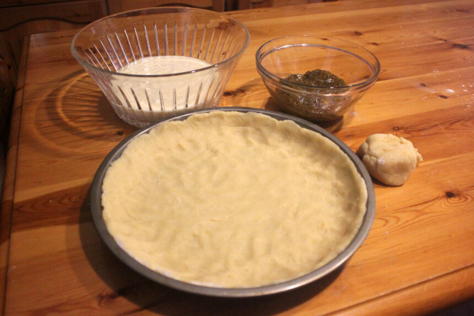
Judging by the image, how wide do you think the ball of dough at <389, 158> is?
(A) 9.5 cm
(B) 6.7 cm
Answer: B
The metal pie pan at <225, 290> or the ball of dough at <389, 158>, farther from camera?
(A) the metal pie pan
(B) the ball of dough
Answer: B
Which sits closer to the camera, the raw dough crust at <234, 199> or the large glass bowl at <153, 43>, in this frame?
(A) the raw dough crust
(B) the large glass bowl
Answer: A
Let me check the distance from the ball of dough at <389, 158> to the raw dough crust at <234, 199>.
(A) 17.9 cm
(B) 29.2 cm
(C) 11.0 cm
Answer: A
